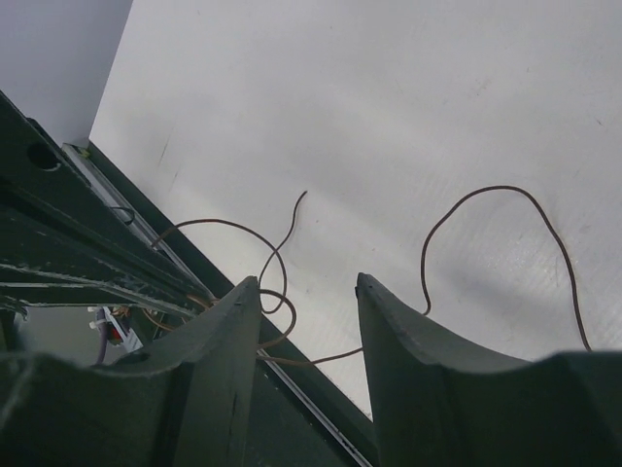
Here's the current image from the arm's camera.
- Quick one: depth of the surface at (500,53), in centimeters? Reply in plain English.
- Looking through the camera, the surface at (500,53) is about 23.3 cm away.
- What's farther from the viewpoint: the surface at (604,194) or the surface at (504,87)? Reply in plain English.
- For the surface at (604,194) versus the surface at (504,87), the deeper object is the surface at (504,87).
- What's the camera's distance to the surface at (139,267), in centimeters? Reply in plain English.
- The estimated depth of the surface at (139,267) from the camera is 13.3 cm.
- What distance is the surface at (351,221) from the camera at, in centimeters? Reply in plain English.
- Measured from the camera, the surface at (351,221) is 28.5 cm away.
